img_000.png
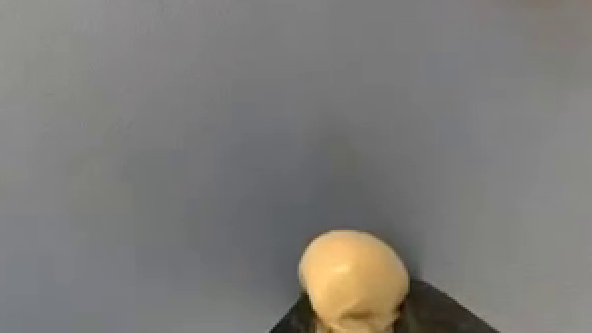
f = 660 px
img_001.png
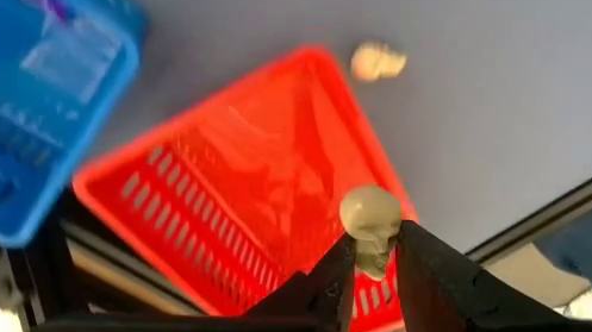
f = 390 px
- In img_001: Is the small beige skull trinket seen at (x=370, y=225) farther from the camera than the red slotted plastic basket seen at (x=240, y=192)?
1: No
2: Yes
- 1
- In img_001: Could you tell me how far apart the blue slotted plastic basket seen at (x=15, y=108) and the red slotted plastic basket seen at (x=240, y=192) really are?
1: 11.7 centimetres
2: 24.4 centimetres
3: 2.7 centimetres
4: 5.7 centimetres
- 1
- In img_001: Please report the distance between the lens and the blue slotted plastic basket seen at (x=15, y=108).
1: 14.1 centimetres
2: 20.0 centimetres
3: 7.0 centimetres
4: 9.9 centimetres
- 2
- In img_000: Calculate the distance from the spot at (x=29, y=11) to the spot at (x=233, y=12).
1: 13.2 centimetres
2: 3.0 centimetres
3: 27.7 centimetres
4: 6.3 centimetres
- 2
